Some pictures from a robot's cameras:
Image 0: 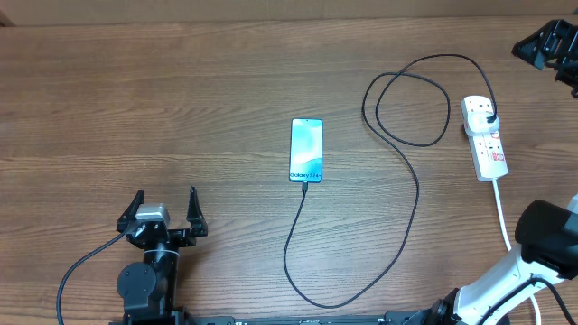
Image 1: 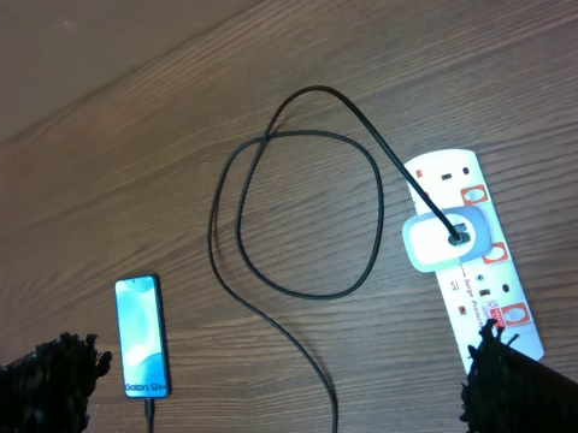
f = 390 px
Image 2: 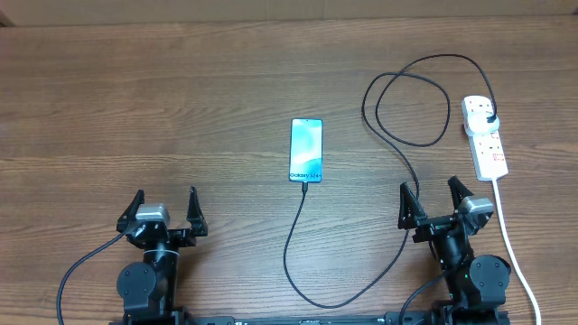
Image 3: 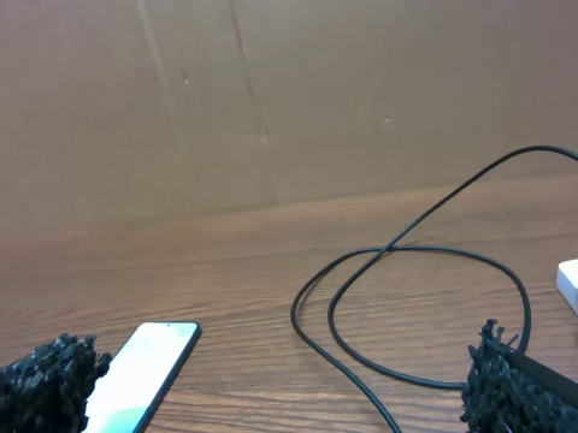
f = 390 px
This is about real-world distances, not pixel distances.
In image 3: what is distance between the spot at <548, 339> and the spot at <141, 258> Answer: 0.516m
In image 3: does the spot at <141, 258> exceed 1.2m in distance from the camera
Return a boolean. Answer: false
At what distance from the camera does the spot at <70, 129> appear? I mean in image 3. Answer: 0.681m
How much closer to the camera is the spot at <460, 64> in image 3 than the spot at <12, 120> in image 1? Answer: 0.105m
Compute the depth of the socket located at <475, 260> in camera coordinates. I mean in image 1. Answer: 0.351m
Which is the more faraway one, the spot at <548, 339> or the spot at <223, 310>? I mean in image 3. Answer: the spot at <223, 310>
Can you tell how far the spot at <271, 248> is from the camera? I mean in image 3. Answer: 0.537m
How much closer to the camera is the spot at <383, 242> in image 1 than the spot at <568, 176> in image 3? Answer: 0.138m
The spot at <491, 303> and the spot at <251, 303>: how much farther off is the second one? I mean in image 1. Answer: 0.123m
